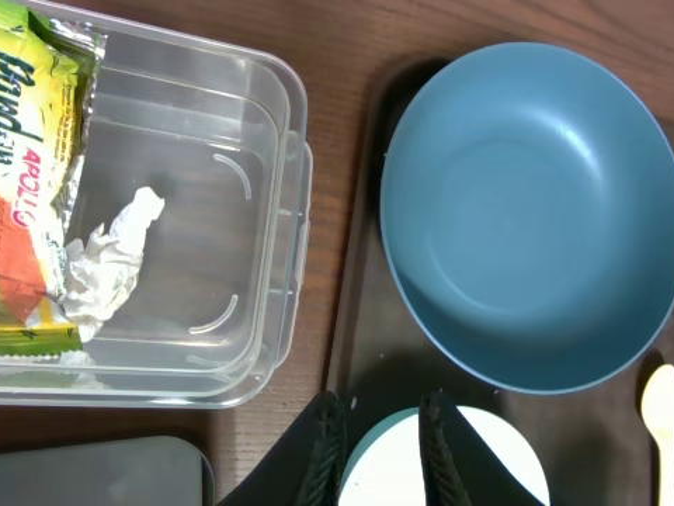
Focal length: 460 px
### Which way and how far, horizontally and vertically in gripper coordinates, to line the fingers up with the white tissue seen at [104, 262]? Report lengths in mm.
126 mm to the left, then 23 mm down

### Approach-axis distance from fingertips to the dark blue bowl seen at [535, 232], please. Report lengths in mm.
218 mm

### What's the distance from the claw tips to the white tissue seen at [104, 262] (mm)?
172 mm

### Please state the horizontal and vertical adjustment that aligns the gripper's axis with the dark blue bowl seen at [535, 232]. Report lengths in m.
0.109 m to the right, then 0.052 m down

